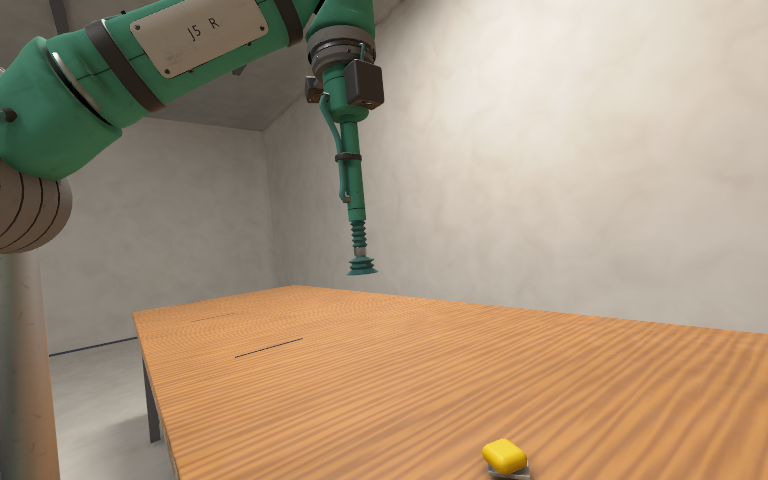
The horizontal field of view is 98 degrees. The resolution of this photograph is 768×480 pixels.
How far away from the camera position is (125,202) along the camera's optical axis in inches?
233.47

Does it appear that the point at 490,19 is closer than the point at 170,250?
Yes

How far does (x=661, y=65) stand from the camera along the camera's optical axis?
2078 millimetres

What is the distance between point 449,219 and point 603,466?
309.6 centimetres

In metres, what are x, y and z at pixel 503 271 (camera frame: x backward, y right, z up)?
(-3.042, 1.090, -0.287)

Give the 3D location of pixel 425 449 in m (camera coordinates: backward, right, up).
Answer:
(-0.533, 0.066, -0.335)

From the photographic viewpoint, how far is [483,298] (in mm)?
3233

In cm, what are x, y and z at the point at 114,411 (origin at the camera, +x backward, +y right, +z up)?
(-294.3, -237.7, -151.3)

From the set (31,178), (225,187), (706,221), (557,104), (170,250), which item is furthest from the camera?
(225,187)

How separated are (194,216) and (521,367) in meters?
7.116

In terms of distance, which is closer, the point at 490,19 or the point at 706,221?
the point at 706,221

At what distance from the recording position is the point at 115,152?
5.886 m

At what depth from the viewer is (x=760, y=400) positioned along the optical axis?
1.891ft

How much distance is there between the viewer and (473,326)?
3.928ft

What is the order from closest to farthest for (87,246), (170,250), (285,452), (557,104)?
1. (285,452)
2. (557,104)
3. (87,246)
4. (170,250)

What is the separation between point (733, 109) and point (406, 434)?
2.527 m

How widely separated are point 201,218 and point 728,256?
7.379 meters

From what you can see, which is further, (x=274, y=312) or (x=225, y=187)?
(x=225, y=187)

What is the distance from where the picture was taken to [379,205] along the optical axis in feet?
14.384

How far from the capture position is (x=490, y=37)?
2.966 m

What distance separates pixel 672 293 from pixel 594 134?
117.5 centimetres

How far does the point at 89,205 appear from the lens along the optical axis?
18.462ft

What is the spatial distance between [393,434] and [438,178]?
3190mm
